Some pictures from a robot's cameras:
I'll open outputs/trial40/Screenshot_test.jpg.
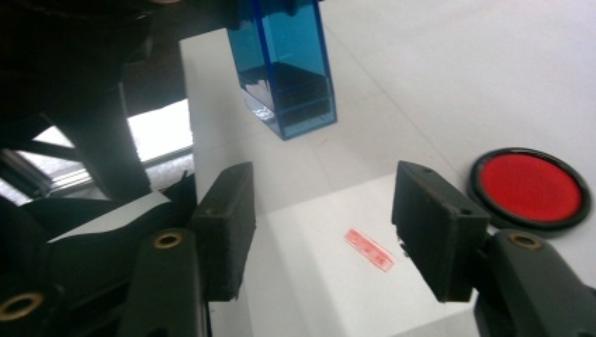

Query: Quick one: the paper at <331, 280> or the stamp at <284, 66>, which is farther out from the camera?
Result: The paper
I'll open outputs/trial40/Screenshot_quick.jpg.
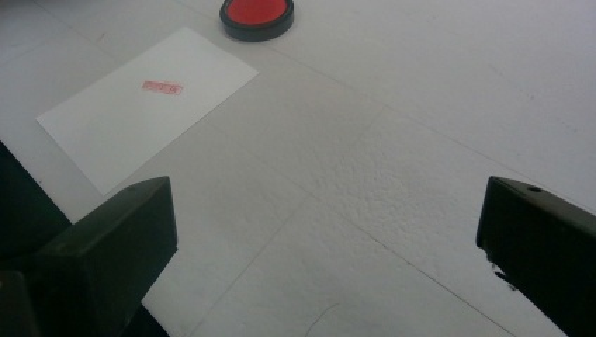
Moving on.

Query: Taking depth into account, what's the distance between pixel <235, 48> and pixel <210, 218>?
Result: 161 millimetres
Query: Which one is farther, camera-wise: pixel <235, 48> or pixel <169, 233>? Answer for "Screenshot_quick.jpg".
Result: Pixel <235, 48>
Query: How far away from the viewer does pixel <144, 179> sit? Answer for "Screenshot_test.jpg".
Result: 469 millimetres
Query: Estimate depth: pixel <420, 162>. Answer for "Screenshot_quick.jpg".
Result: 201 millimetres
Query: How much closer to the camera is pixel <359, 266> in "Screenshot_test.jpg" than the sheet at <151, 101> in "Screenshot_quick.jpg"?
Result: 45 millimetres
